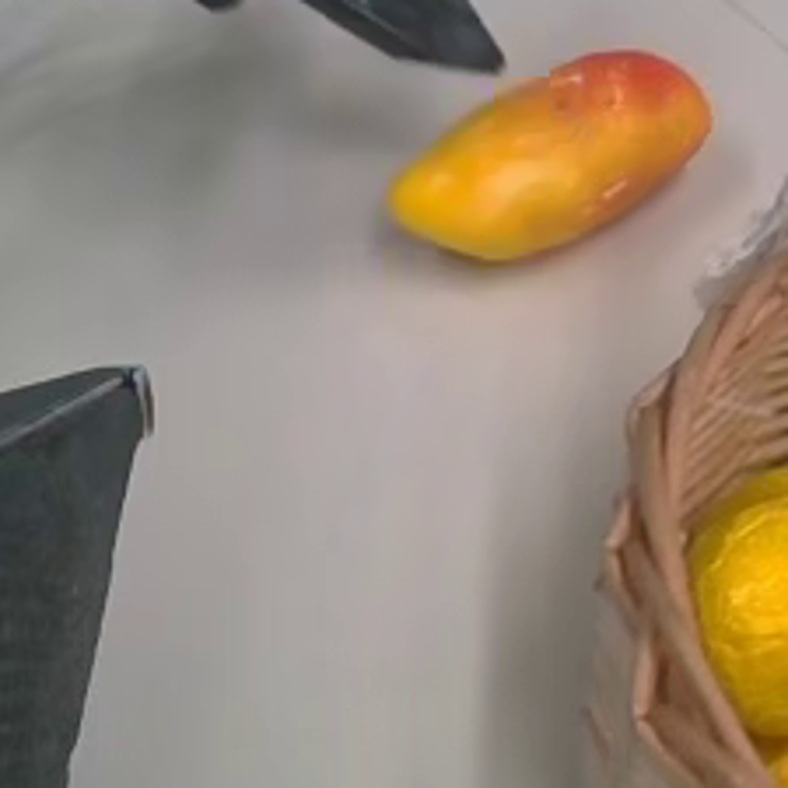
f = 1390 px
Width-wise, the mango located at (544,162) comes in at 4.8 cm.
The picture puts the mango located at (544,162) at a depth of 40.3 cm.
